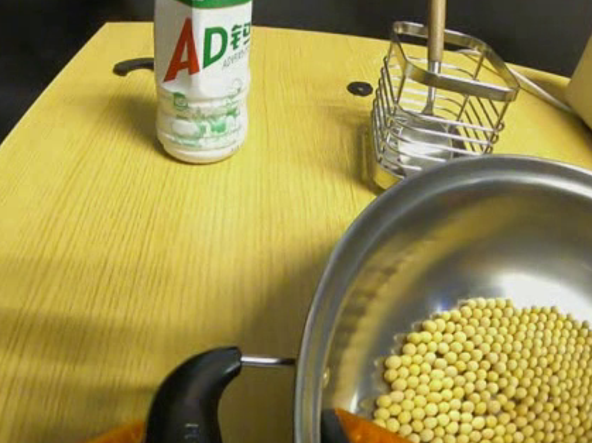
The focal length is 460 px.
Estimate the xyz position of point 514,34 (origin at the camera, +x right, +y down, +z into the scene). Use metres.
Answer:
(0.371, -0.346, 0.635)

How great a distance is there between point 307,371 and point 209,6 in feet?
0.65

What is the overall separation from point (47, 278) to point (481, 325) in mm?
220

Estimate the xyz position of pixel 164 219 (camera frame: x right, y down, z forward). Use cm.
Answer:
(-7.4, -0.1, 25.0)

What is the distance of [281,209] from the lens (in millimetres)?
274

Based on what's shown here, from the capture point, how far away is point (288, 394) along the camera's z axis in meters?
0.18

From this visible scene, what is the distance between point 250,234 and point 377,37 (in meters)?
0.52

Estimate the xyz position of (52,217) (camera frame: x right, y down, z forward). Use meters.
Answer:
(-0.137, -0.002, 0.233)

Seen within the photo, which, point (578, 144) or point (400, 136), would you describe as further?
point (578, 144)

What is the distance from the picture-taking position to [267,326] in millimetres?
211

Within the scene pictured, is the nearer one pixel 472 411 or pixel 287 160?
pixel 472 411

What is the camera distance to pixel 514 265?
229 mm

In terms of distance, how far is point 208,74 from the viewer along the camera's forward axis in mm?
240

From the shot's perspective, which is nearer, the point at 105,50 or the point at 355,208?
the point at 355,208

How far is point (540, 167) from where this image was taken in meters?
0.21

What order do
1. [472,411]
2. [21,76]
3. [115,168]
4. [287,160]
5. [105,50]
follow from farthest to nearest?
[21,76] > [105,50] > [287,160] > [115,168] > [472,411]

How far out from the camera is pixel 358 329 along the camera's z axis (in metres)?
0.18

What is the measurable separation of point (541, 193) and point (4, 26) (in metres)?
0.62

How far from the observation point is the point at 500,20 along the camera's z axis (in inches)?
24.21

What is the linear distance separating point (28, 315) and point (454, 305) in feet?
0.68

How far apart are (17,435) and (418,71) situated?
283 millimetres

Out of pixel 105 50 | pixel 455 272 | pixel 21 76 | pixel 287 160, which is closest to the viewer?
pixel 455 272

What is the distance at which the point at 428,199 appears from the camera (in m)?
0.19
